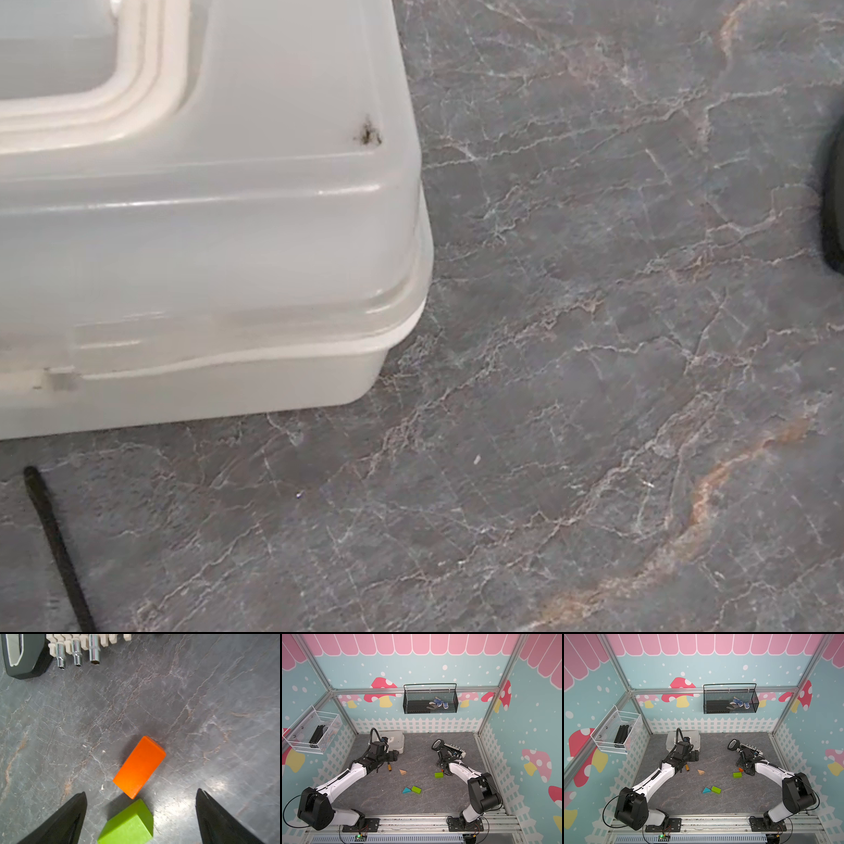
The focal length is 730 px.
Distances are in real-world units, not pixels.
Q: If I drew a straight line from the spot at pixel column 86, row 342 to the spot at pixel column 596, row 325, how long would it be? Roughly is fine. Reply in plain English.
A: The Euclidean distance from the spot at pixel column 86, row 342 to the spot at pixel column 596, row 325 measures 22cm.
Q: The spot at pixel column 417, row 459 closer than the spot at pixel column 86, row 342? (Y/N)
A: N
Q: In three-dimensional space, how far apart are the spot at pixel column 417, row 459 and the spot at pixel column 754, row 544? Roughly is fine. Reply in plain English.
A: The spot at pixel column 754, row 544 lies at a distance from the spot at pixel column 417, row 459 of about 15cm.
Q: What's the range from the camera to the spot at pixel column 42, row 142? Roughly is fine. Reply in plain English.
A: The scene depth at the spot at pixel column 42, row 142 is 18cm.
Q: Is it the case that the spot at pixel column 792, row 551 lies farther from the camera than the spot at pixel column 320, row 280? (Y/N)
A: Y
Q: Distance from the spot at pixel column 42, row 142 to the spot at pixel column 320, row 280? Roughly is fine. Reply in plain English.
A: The actual distance between the spot at pixel column 320, row 280 and the spot at pixel column 42, row 142 is close to 8cm.
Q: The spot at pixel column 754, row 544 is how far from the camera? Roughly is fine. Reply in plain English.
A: Seen from the camera, the spot at pixel column 754, row 544 lies at a depth of 31cm.
